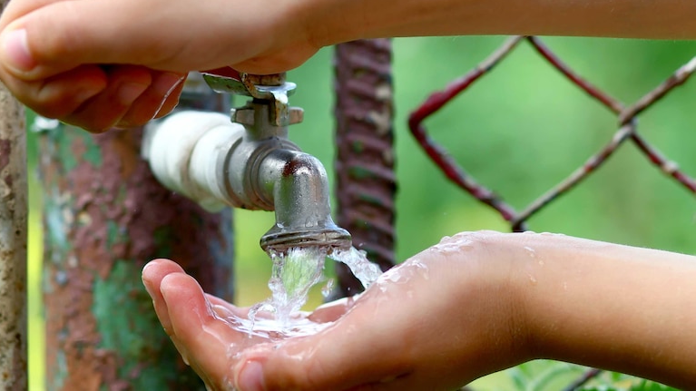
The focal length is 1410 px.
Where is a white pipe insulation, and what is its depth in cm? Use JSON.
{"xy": [192, 154], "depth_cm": 55.2}
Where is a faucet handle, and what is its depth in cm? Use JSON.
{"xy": [258, 92], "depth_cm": 48.8}
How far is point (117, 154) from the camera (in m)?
0.580
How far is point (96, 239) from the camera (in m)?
0.576
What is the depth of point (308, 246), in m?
0.469
